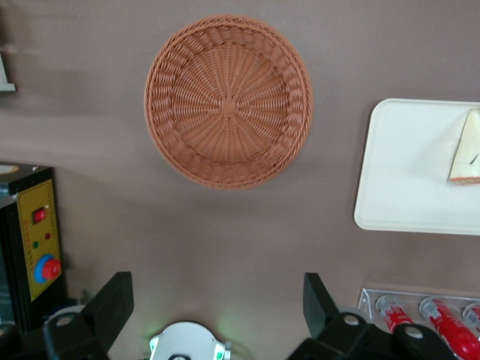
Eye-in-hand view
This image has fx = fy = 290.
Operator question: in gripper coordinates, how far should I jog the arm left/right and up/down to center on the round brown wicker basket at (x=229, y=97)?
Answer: Move the gripper 1.0 cm to the left and 14.8 cm up.
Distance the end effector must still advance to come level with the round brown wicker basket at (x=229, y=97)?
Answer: 41.3 cm from the fingertips.
